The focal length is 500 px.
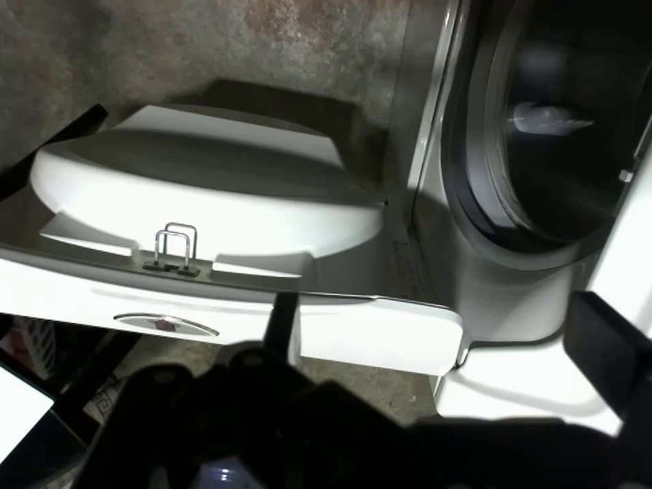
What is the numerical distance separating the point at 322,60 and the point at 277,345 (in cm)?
114.7

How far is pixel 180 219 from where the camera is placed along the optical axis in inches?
17.90

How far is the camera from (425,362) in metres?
0.472

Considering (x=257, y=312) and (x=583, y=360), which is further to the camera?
(x=257, y=312)

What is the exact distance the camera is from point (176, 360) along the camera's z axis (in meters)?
1.610

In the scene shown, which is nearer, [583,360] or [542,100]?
[583,360]

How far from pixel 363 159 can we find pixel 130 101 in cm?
59.2

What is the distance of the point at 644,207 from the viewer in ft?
1.293

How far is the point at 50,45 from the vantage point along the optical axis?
3.885ft

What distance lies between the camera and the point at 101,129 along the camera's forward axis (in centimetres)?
127.5

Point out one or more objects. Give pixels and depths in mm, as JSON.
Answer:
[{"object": "door", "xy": [209, 183], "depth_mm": 477}]

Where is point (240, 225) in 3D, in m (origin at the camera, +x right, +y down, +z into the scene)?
(-0.079, -0.017, 0.462)

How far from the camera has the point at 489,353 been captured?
0.482m

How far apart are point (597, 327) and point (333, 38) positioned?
113.4 centimetres

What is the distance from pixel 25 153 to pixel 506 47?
46.67 inches

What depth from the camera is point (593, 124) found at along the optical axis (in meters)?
0.883

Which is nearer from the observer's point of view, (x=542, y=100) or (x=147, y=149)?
(x=147, y=149)

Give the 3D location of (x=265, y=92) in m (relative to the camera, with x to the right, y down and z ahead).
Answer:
(-0.146, -0.369, 1.218)
